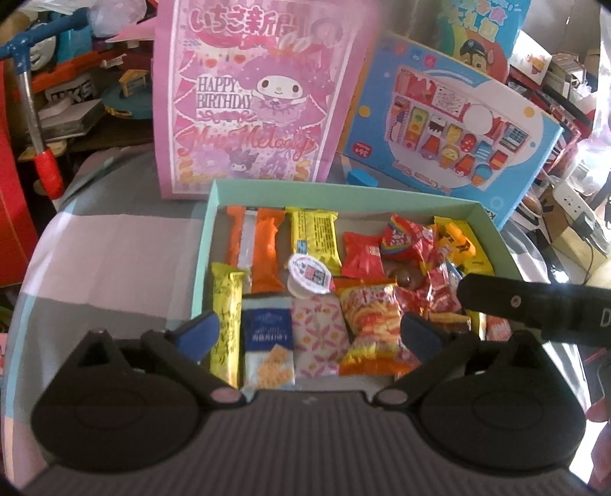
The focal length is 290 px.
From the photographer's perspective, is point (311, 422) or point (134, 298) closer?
point (311, 422)

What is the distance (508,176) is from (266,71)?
0.392 m

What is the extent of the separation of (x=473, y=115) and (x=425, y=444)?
1.462 ft

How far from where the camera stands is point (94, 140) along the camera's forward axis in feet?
1.321

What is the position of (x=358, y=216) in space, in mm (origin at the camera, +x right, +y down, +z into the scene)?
(67, -38, 373)

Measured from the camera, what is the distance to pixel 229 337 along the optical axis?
0.226m

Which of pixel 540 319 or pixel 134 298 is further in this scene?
pixel 134 298

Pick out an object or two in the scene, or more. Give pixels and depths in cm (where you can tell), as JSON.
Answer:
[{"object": "pink bag", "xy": [244, 95], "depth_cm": 26.6}, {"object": "snack box", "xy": [208, 228]}]

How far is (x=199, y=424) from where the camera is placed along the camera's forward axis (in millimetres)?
49

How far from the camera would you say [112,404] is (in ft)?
0.153

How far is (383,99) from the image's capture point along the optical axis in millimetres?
399

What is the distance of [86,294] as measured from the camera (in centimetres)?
24.4

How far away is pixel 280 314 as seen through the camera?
261 millimetres

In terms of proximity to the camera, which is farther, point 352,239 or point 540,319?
point 352,239

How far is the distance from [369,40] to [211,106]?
0.585 feet

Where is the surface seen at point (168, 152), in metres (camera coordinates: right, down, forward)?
(-0.161, -0.107, 0.290)

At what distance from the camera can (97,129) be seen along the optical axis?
41.3 centimetres

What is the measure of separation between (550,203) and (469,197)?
421 millimetres
